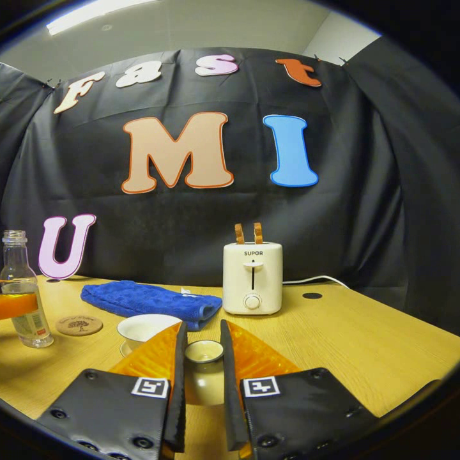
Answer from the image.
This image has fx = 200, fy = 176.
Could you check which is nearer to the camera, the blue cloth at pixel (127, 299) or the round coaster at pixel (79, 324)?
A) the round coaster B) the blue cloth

A) the round coaster

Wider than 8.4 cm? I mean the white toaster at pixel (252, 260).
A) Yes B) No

A) Yes

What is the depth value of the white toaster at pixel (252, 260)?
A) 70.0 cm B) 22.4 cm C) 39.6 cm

C) 39.6 cm

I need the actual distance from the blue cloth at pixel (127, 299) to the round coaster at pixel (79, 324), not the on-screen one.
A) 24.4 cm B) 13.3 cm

B) 13.3 cm

